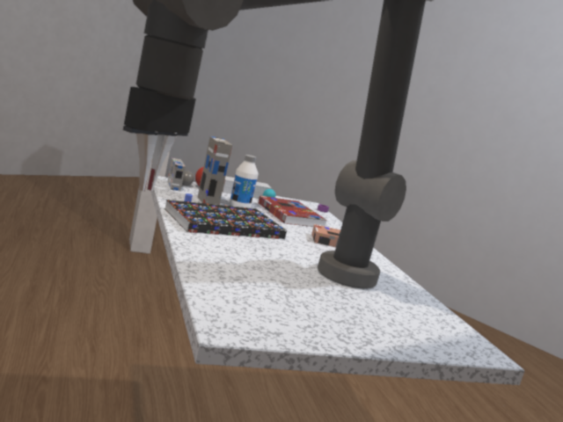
distance from the book at (223,220) to the box at (325,235) is roughly 0.25 m
Pixel (182,221) and pixel (179,332) sit about 1.49 m from each other.
The image puts the book at (223,220) at a depth of 1.33 m.
A straight line from pixel (3,54) to pixel (132,117) would be 4.10 m long.
From the look of it, the box at (325,235) is 1.41 m from the camera.
Depth-wise, of pixel (182,221) and pixel (179,332), the nearer is pixel (182,221).
Pixel (303,163) has a depth from the camera of 4.63 m.
The depth of pixel (214,96) is 5.24 m.
